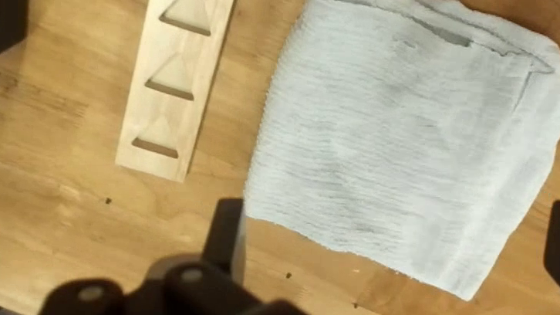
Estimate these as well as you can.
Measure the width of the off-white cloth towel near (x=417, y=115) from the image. 217 mm
